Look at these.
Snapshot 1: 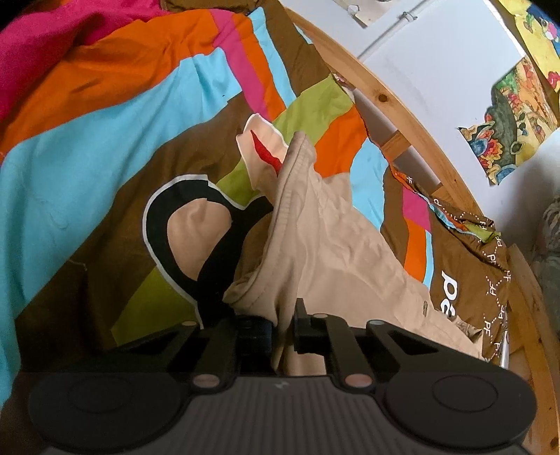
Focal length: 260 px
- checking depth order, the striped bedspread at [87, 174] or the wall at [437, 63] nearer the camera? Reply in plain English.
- Checking the striped bedspread at [87, 174] against the wall at [437, 63], the one with less depth is the striped bedspread.
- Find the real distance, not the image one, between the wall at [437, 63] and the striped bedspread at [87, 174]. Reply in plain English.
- Straight-line distance, the wall at [437, 63] to the striped bedspread at [87, 174]: 71.2 cm.
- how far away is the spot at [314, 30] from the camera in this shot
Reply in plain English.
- Relative to the camera, the spot at [314, 30] sits at a depth of 40.9 cm.
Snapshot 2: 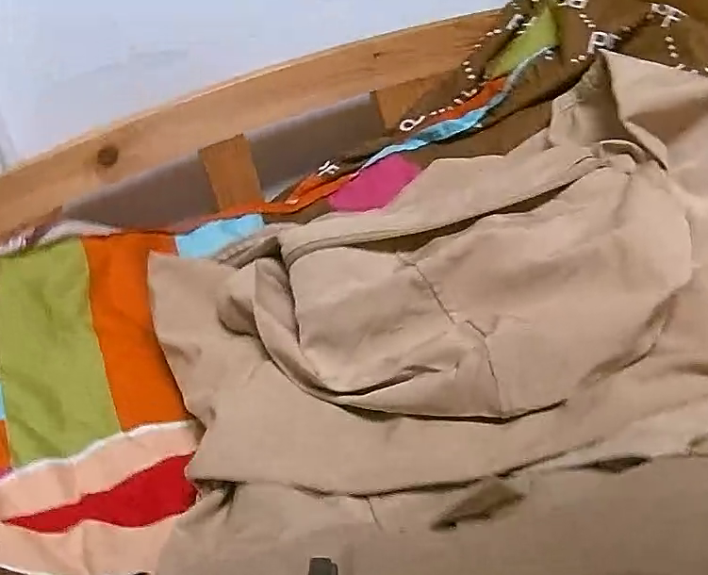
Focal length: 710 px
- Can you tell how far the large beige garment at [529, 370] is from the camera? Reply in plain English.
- The picture puts the large beige garment at [529, 370] at a depth of 34.9 cm.
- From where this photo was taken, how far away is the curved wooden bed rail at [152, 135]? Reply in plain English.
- The scene depth at the curved wooden bed rail at [152, 135] is 63.2 cm.
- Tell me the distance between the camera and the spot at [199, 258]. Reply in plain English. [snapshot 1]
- The spot at [199, 258] sits 17.6 cm from the camera.
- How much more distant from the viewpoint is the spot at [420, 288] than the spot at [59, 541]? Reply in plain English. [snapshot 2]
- Measured from the camera, the spot at [420, 288] sits behind the spot at [59, 541] by 7.2 cm.
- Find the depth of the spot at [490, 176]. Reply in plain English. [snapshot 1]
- The depth of the spot at [490, 176] is 57.4 cm.
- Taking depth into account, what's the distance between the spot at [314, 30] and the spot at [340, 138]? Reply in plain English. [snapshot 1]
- Straight-line distance, the spot at [314, 30] to the spot at [340, 138]: 26.3 cm.
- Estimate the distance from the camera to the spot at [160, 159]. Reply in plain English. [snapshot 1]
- The distance between the lens and the spot at [160, 159] is 15.8 cm.
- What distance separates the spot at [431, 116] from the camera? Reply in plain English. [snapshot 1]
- From the look of it, the spot at [431, 116] is 53.0 cm from the camera.
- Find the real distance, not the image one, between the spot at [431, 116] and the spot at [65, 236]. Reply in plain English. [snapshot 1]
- Going straight from the spot at [431, 116] to the spot at [65, 236] covers 72.7 cm.
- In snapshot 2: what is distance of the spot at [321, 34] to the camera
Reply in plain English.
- The picture puts the spot at [321, 34] at a depth of 73.8 cm.
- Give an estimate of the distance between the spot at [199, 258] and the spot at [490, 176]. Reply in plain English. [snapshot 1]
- The vector from the spot at [199, 258] to the spot at [490, 176] has a length of 81.5 cm.
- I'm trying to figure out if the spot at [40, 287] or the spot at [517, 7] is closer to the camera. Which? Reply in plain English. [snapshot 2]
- The spot at [40, 287] and the spot at [517, 7] differ in depth, and the closer of them is the spot at [40, 287].
